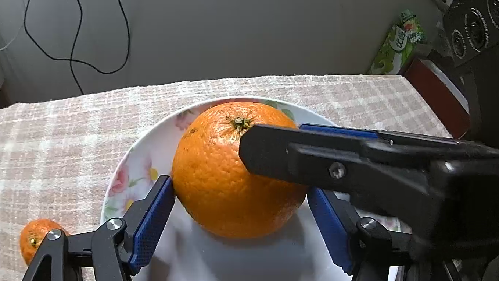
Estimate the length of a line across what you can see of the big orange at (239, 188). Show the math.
True span: about 6.7 cm
Edge pixels: (226, 103), (247, 238)
Span in pixels = sqrt((247 - 226)^2 + (238 - 103)^2) = 137 px
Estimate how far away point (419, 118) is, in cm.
25.3
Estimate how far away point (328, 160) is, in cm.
6.3
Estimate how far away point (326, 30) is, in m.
0.570
